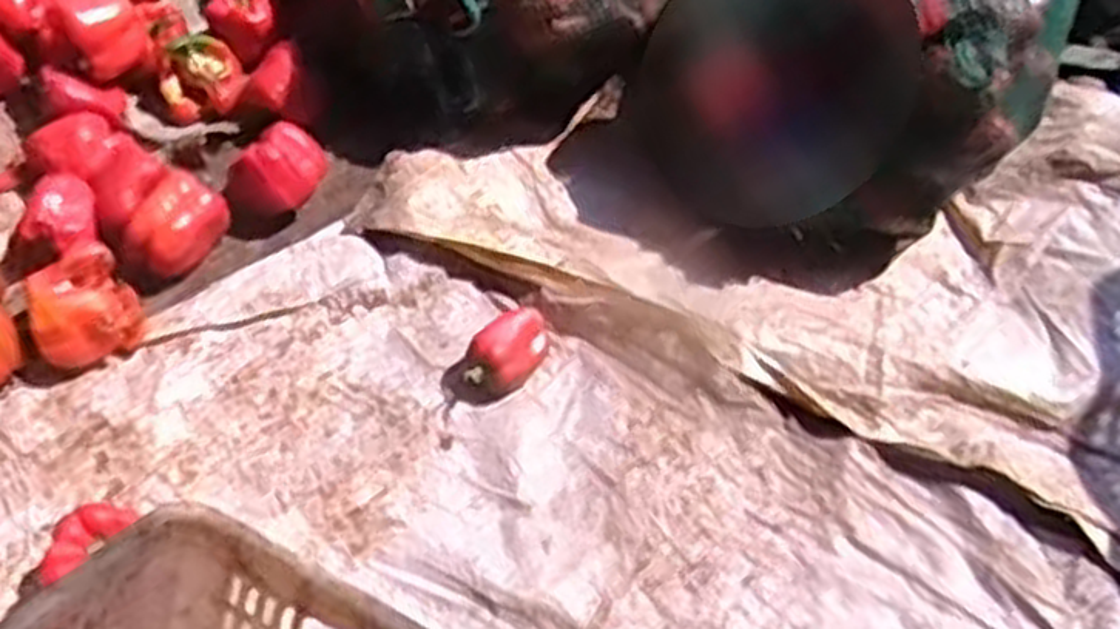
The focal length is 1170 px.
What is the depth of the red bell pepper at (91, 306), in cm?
125.3
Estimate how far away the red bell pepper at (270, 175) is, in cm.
136.7
